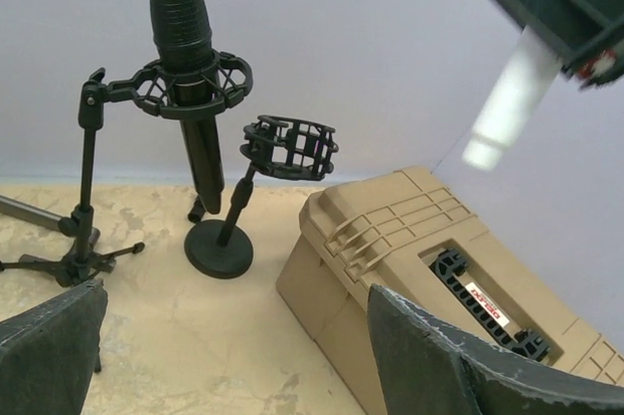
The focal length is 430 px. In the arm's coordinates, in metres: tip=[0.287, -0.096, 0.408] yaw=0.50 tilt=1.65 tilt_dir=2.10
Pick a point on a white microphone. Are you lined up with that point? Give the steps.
White microphone: pixel (530, 71)
Going straight down, the gripper lands: below the picture
Offset right in the picture ≈ 0.177 m
Offset up in the picture ≈ 0.179 m
Picture right, in the arm's axes = (cos(yaw), sin(yaw)) = (cos(0.50), sin(0.50)) = (0.878, 0.479)
Picture up, in the arm's axes = (-sin(yaw), cos(yaw)) = (-0.479, 0.878)
Move = offset right × picture right + offset up × picture up = 0.177 × (0.878, 0.479) + 0.179 × (-0.479, 0.878) = (0.070, 0.242) m
New position = tip + move = (0.287, -0.096) + (0.070, 0.242) = (0.357, 0.146) m
Length of the move = √(0.070² + 0.242²) = 0.252 m
Lined up (within 0.02 m)? 0.252 ≥ 0.02, so no
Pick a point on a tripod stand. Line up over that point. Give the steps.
Tripod stand: pixel (80, 265)
Going straight down, the gripper lands: below the picture
Offset right in the picture ≈ -0.110 m
Offset up in the picture ≈ 0.241 m
Picture right, in the arm's axes = (cos(yaw), sin(yaw)) = (cos(0.50), sin(0.50)) = (0.878, 0.479)
Picture up, in the arm's axes = (-sin(yaw), cos(yaw)) = (-0.479, 0.878)
Move = offset right × picture right + offset up × picture up = -0.110 × (0.878, 0.479) + 0.241 × (-0.479, 0.878) = (-0.212, 0.159) m
New position = tip + move = (0.287, -0.096) + (-0.212, 0.159) = (0.075, 0.063) m
Length of the move = √((-0.212)² + 0.159²) = 0.265 m
Already lined up (within 0.02 m)? 0.265 ≥ 0.02, so no
